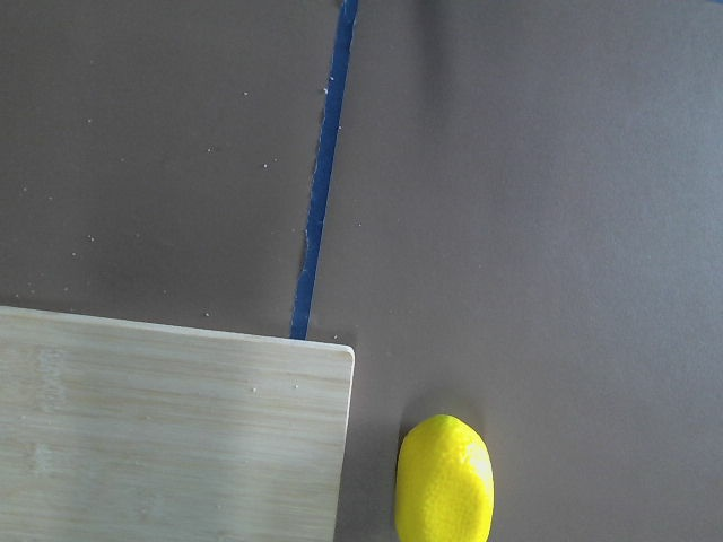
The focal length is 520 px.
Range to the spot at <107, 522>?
About 31.4 cm.
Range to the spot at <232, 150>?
About 31.1 cm.
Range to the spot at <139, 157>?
About 31.0 cm.
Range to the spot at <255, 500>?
About 31.6 cm.
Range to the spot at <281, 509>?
About 31.7 cm.
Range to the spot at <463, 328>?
About 32.1 cm.
